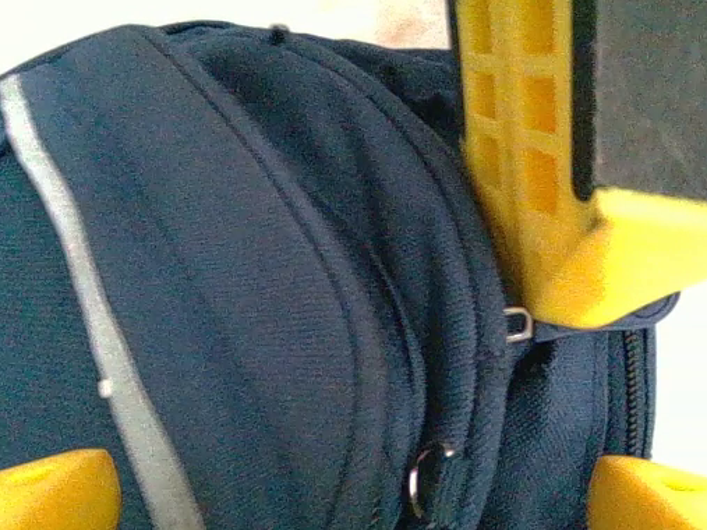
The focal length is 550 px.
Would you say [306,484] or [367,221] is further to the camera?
[367,221]

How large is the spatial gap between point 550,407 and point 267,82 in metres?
0.106

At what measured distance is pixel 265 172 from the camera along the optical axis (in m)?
0.121

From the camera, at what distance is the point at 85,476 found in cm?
8.3

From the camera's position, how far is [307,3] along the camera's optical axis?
1.141 feet

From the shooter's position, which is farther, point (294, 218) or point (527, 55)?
point (294, 218)

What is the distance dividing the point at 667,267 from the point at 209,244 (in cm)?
8.8

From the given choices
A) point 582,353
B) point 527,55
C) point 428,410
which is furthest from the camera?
point 582,353

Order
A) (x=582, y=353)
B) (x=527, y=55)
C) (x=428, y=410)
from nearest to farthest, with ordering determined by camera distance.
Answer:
(x=527, y=55) → (x=428, y=410) → (x=582, y=353)

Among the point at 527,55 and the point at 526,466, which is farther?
the point at 526,466

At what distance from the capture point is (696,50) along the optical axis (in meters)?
0.063

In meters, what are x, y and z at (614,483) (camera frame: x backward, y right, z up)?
(-0.085, 0.041, -0.034)

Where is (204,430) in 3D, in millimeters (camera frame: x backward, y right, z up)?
(-107, -30, -33)

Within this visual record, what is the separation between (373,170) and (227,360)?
51 mm

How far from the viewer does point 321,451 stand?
0.098m

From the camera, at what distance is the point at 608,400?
0.424 ft

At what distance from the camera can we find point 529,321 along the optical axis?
0.341 feet

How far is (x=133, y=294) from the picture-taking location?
0.124m

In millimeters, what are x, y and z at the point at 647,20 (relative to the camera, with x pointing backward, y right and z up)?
(-61, 33, 27)

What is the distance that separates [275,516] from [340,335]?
0.035 m

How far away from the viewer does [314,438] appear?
99 millimetres

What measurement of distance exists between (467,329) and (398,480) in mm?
30

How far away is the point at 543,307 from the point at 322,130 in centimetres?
6.6
